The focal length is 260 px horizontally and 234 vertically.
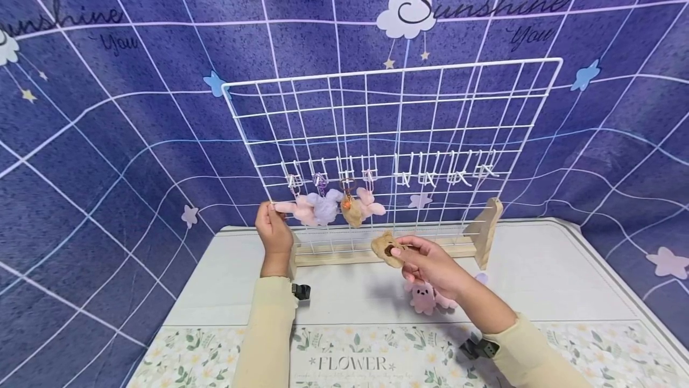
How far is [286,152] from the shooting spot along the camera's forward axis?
0.53m

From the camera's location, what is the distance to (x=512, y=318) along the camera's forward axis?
0.37 meters

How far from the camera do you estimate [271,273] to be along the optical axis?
485mm

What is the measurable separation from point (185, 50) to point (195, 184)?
34.7 centimetres

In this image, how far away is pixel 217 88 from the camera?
44.9cm

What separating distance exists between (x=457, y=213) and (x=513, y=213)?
0.14 meters

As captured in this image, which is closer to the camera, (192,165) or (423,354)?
(423,354)

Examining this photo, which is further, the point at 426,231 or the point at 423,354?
the point at 426,231

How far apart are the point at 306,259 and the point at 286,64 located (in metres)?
0.47

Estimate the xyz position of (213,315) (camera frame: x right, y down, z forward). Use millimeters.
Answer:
(-307, 300, 569)

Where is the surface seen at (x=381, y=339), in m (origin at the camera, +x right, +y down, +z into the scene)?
(0.059, 0.313, 0.499)

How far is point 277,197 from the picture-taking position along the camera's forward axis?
682mm

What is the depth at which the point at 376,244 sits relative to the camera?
441 millimetres

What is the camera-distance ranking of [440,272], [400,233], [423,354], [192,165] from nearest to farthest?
[440,272], [423,354], [192,165], [400,233]

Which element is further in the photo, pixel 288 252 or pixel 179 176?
pixel 179 176

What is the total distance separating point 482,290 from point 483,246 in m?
0.23

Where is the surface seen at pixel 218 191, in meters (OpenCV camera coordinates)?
(-0.340, -0.007, 0.659)

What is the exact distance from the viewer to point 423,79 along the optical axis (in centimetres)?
40.2

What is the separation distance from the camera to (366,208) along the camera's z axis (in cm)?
48.7

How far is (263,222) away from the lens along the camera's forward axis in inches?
19.84

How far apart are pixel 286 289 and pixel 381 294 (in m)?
0.22

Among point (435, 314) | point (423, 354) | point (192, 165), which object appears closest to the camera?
point (423, 354)

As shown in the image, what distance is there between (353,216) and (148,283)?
0.43 m
